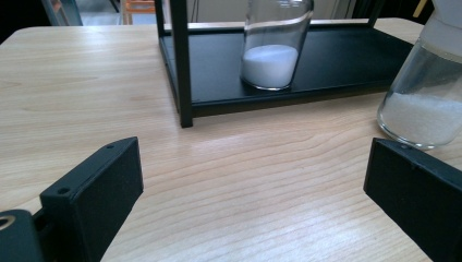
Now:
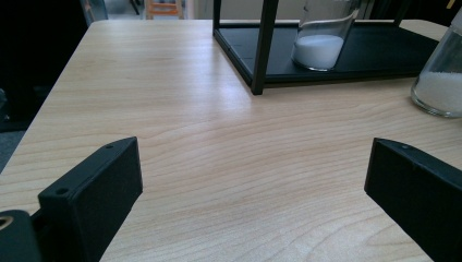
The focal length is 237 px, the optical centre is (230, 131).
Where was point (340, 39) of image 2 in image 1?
[293, 51]
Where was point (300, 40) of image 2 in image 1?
[246, 54]
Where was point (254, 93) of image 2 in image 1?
[182, 125]
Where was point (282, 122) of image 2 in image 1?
[208, 170]
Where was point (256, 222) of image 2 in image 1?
out of view
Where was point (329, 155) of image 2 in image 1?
[259, 222]
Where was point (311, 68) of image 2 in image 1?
[260, 87]
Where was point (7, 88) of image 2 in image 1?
out of view
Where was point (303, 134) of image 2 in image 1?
[231, 188]
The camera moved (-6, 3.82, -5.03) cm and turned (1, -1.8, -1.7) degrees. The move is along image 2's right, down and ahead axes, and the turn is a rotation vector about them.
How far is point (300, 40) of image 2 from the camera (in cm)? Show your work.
In image 1: (246, 54)
Lens distortion: small
With the camera's turn undone = (246, 54) rotated by (-1, 1.8, 1.7) degrees = (256, 59)
Parallax in x = 256 - 300 = -44 px
Pixels from centre = 256 - 230 = 26 px
Depth = (focal length * move right - pixels from centre * move ahead) / parallax = (237 * (-6) - 26 * (-5.03)) / (-44) = (-1422 - (-130.78)) / (-44) = -1291.22 / (-44) = 29.3 cm
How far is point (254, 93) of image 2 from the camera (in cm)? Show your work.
In image 1: (182, 125)
Lens distortion: small
With the camera's turn undone = (182, 125) rotated by (-1, 1.8, 1.7) degrees = (190, 128)
Parallax in x = 190 - 254 = -64 px
Pixels from centre = 190 - 230 = -40 px
Depth = (focal length * move right - pixels from centre * move ahead) / parallax = (237 * (-6) - (-40) * (-5.03)) / (-64) = (-1422 - 201.2) / (-64) = -1623.2 / (-64) = 25.4 cm
